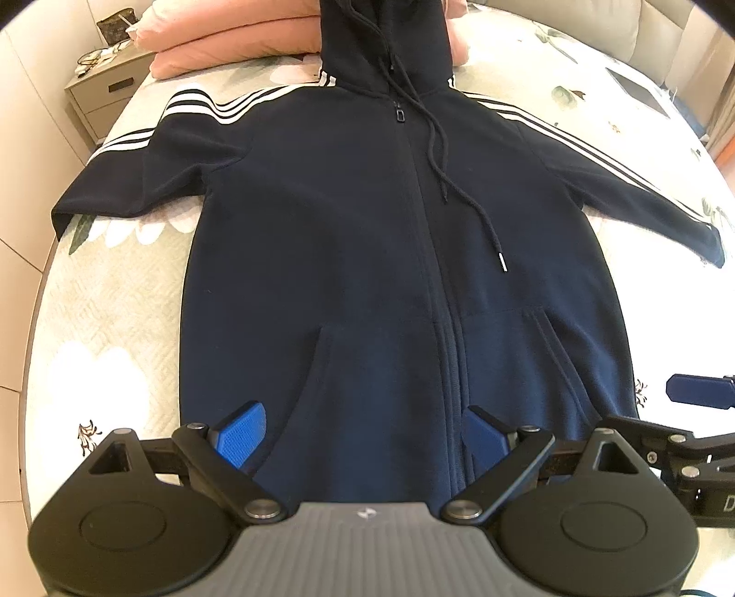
In this image, the depth of the bed seen at column 115, row 294 is roughly 12 inches.
In this image, the depth of the point at column 130, row 222 is roughly 13 inches.
In this image, the depth of the point at column 132, row 243 is roughly 13 inches.
In this image, the depth of the point at column 327, row 419 is roughly 11 inches.
In this image, the depth of the point at column 347, row 63 is roughly 17 inches.
In this image, the depth of the point at column 297, row 76 is roughly 18 inches.
